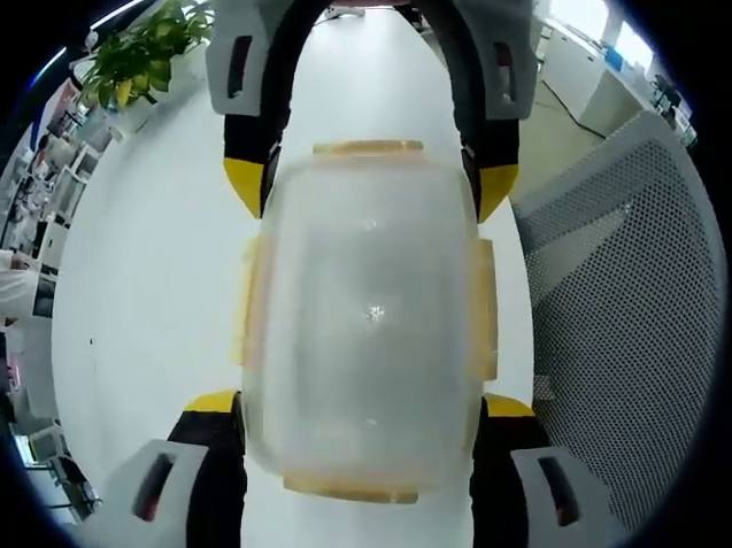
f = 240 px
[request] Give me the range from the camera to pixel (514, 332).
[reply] about 0.156 metres
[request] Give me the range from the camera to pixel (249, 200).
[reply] about 0.107 metres
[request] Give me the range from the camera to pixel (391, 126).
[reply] about 0.220 metres
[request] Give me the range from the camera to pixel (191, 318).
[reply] about 0.183 metres
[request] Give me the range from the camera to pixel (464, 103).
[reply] about 0.073 metres
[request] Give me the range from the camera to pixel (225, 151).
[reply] about 0.082 metres
